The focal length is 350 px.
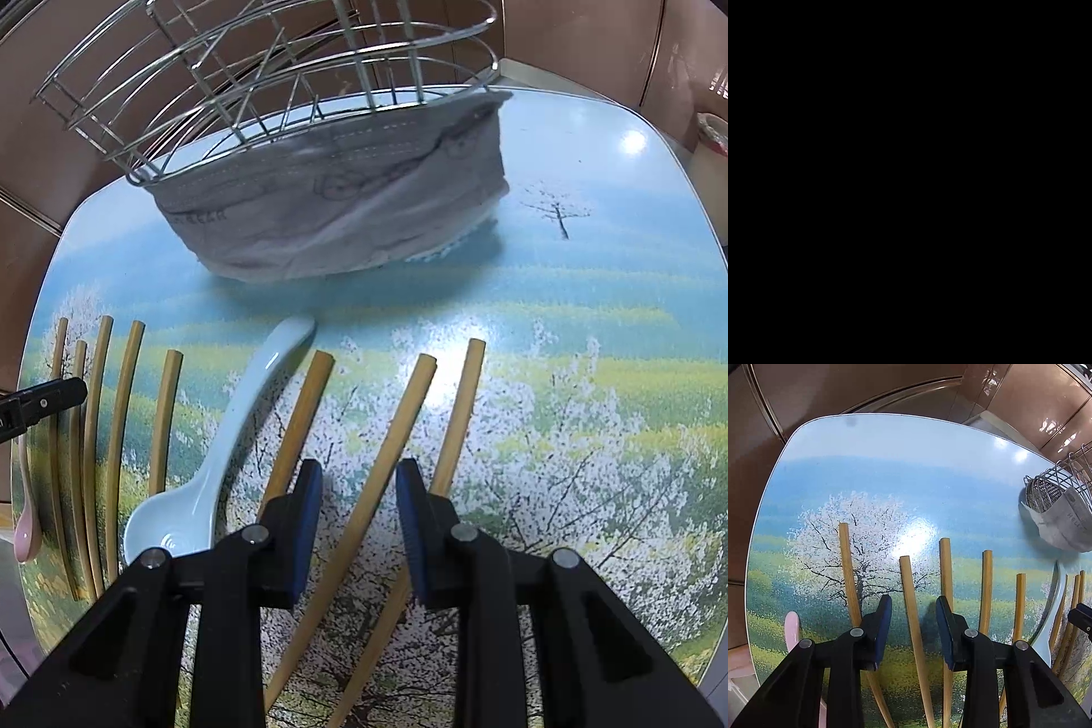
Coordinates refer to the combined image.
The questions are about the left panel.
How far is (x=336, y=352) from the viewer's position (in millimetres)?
147

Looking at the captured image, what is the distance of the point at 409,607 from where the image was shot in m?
0.112

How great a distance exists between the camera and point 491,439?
0.123 meters

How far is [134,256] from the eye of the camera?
20.5cm

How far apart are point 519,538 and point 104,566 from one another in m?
0.245

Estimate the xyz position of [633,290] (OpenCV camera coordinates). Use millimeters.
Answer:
(126, -36, 121)

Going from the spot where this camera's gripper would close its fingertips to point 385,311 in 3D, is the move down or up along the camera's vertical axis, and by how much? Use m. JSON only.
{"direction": "up", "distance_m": 0.064}

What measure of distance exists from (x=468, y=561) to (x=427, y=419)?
0.228 ft

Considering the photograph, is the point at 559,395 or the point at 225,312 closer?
the point at 559,395

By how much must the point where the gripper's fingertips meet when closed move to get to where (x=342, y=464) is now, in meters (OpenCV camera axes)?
(-0.008, -0.001, 0.006)

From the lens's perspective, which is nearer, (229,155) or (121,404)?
(229,155)

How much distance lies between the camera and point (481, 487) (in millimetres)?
119

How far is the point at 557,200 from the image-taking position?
0.463 feet

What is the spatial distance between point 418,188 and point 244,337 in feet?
0.351

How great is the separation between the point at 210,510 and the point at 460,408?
11.6cm

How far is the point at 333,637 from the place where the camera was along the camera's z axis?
0.374 ft

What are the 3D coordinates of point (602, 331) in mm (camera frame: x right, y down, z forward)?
(103, -15, 122)

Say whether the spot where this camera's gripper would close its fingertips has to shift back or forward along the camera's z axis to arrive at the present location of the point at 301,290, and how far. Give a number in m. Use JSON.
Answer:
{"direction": "forward", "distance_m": 0.031}

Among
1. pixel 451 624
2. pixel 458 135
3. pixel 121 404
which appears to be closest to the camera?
pixel 458 135

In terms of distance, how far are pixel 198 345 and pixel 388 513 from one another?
0.411 feet

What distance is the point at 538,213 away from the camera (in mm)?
142

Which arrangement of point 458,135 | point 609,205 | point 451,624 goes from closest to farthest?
point 458,135
point 451,624
point 609,205

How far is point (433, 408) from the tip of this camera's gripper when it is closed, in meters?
0.037

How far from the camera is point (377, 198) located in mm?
97

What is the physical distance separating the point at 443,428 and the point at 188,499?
0.387 ft

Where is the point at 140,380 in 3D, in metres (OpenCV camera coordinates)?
(-0.132, 0.009, 0.172)

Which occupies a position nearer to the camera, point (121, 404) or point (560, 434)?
point (560, 434)
